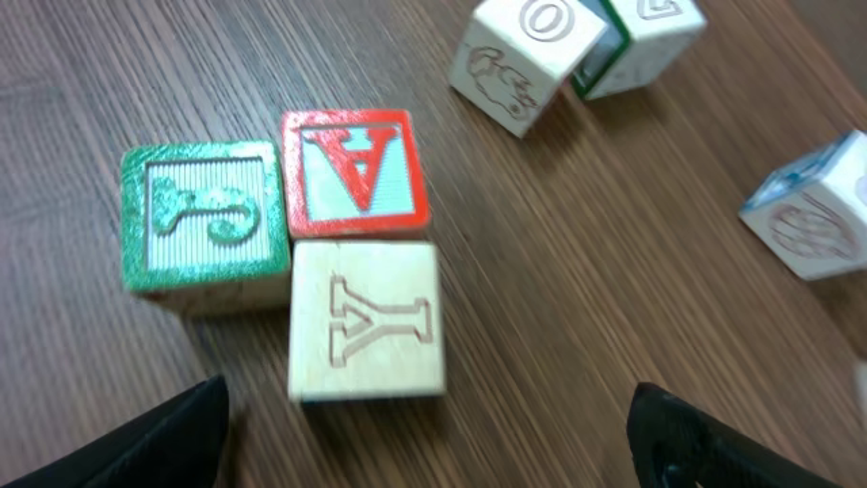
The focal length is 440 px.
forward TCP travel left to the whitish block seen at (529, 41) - 2 inches
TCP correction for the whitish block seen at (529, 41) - 1 inch to the right / 3 inches up
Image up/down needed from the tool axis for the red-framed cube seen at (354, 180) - Up
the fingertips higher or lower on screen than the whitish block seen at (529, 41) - Lower
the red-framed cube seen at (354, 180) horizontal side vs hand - Left
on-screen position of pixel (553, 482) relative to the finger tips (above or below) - Below
